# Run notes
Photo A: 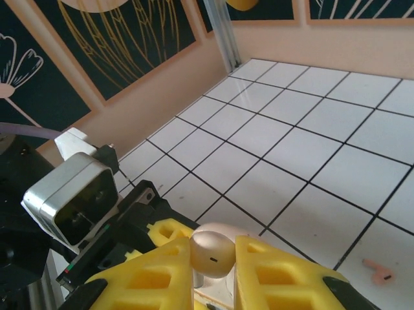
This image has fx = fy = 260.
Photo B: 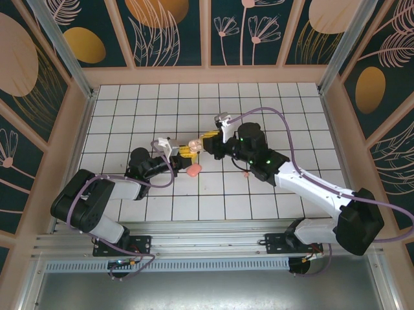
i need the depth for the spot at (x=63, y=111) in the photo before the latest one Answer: About 0.591m.
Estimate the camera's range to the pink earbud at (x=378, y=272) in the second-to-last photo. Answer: About 0.279m.
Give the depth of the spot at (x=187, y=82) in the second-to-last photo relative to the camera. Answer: About 0.758m.
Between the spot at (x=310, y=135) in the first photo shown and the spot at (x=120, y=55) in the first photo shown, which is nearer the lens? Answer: The spot at (x=310, y=135) in the first photo shown.
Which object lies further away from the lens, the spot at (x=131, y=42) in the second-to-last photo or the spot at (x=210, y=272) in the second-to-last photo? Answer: The spot at (x=131, y=42) in the second-to-last photo.
